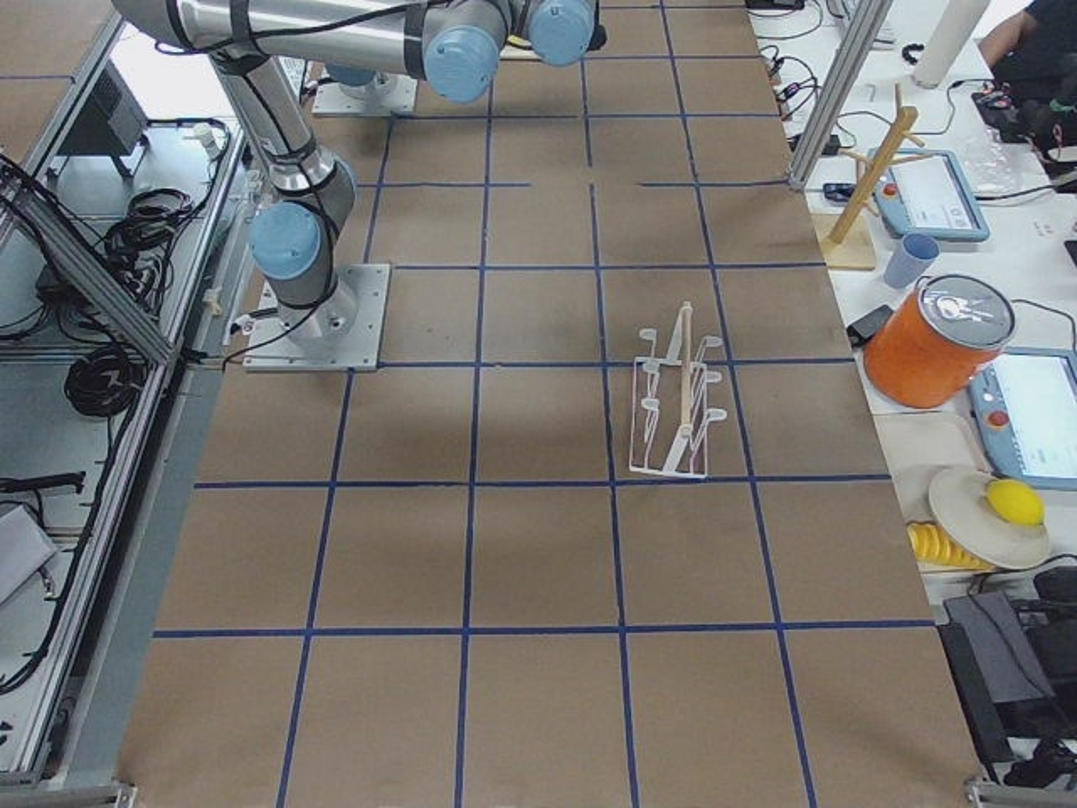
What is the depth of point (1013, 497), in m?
1.04
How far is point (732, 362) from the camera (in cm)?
117.8
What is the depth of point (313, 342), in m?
1.18
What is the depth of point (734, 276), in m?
1.28
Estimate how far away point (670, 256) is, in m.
1.31
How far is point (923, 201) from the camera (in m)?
1.45
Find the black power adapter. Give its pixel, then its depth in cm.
(859, 332), 126.0 cm
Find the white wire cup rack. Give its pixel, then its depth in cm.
(668, 419), 112.1 cm
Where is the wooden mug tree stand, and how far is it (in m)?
(850, 243), 1.407 m
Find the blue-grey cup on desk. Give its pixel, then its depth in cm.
(916, 253), 130.8 cm
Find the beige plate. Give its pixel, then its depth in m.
(961, 502), 1.086 m
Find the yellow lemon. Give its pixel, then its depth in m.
(1015, 500), 1.038 m
